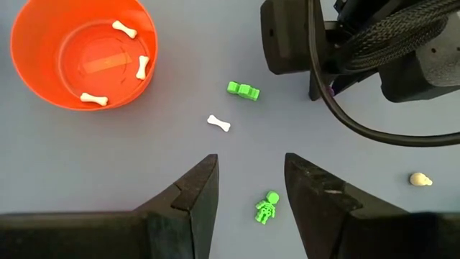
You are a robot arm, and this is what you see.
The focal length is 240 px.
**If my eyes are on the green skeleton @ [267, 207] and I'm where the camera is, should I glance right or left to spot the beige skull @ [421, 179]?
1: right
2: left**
1: right

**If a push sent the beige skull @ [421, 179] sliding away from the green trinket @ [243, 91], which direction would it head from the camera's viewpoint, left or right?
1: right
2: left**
1: right

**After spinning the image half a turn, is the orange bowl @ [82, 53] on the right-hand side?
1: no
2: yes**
2: yes

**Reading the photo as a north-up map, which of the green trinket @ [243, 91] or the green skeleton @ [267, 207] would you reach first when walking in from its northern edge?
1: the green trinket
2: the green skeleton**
1: the green trinket

